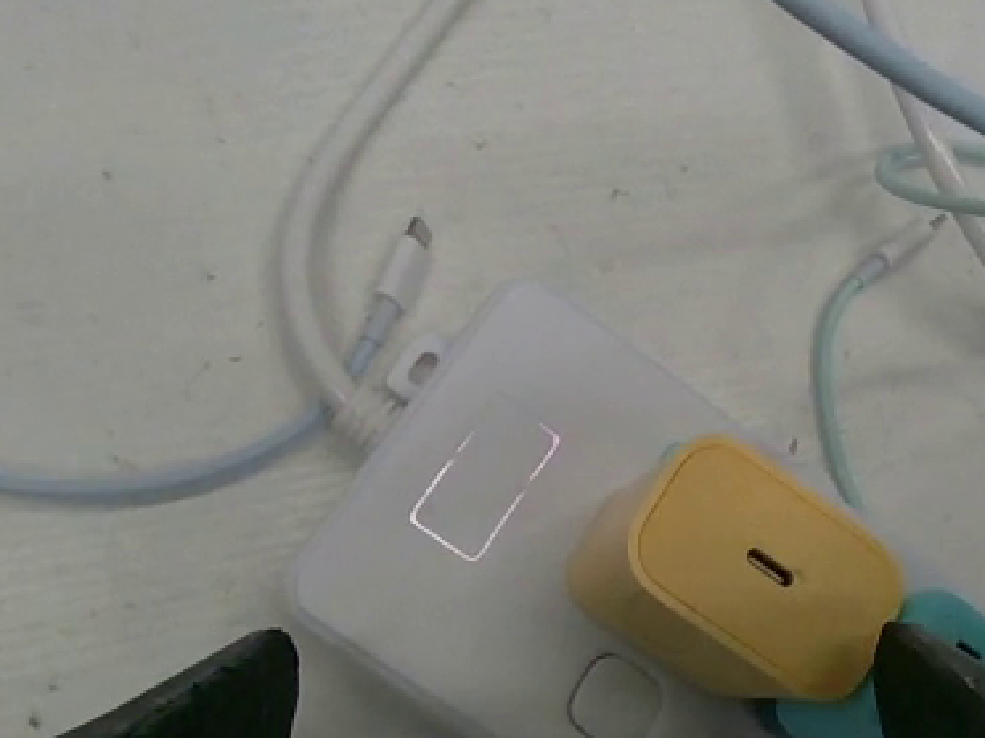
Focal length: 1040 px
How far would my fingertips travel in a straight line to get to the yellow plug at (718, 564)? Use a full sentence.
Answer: The distance from the fingertips to the yellow plug at (718, 564) is 2.2 cm.
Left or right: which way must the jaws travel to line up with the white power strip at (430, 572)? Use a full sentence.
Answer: The white power strip at (430, 572) lies to the gripper's left.
